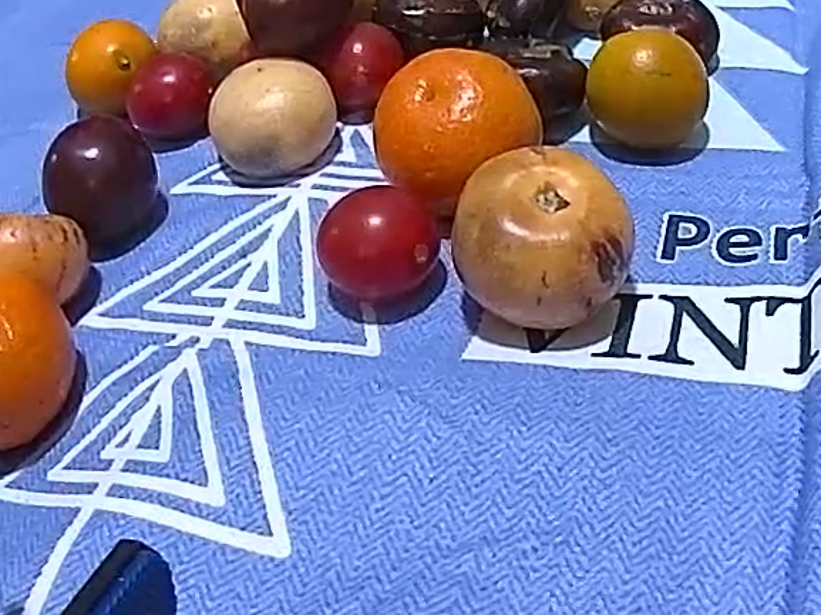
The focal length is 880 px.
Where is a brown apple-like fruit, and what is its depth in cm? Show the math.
Position in the image: (542, 237)
Edge pixels: (453, 215), (629, 263)
Size in the image = √((629 - 453)² + (263 - 215)²) = 182 px
Real size ≈ 4.3 cm
Depth = focal length × real size / size in the image = 880 × 4.3 / 182 = 20.8 cm
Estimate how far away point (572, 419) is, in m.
0.194
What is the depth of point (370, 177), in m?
0.270
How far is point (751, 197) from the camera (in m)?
0.251
